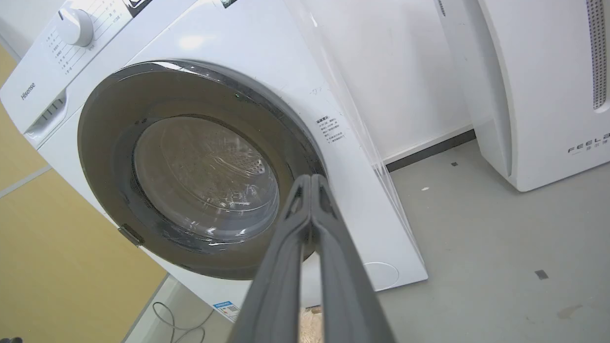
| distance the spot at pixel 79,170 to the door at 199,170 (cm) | 26 |
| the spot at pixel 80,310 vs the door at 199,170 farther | spot at pixel 80,310 |
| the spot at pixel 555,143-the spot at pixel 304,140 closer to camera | spot at pixel 304,140 |
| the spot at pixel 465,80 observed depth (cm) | 62 |
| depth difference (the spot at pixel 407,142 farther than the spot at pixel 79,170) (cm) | 42 |
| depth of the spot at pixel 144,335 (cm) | 103 |
